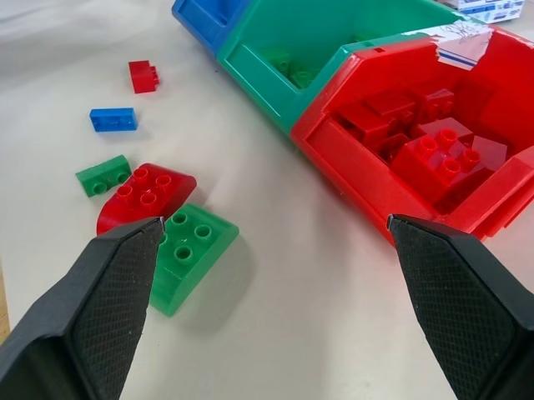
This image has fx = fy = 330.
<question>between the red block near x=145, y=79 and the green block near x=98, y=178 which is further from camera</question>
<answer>red block</answer>
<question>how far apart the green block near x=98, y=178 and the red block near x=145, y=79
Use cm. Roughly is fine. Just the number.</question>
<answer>13</answer>
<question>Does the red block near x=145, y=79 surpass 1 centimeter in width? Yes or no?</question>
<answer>Yes.</answer>
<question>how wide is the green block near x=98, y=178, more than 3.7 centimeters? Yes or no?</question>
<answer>No.</answer>
